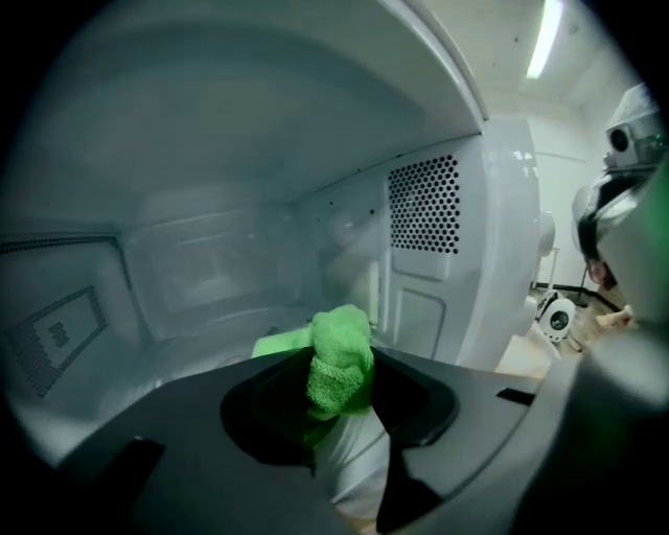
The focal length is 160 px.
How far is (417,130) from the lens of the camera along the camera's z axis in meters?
0.06

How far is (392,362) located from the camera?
7.2 cm

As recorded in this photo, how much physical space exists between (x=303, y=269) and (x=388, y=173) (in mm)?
207

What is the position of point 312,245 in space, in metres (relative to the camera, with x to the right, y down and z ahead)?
(-0.036, -0.034, 0.231)

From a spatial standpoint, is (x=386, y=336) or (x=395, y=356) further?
(x=386, y=336)

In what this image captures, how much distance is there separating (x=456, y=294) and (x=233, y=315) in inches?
11.71

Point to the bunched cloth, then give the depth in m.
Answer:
(340, 359), 0.077 m

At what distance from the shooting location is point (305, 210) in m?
0.23

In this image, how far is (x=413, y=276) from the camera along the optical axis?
107mm

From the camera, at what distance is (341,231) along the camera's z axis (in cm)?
16.8

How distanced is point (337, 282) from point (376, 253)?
0.08 metres

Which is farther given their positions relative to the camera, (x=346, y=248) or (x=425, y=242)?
(x=346, y=248)

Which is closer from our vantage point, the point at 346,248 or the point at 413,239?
the point at 413,239

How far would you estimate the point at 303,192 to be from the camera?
0.19 meters

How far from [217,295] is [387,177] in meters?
0.28

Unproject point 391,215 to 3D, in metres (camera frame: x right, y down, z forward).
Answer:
(0.042, -0.040, 0.113)

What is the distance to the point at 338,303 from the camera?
201 mm

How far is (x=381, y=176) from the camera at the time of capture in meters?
0.11
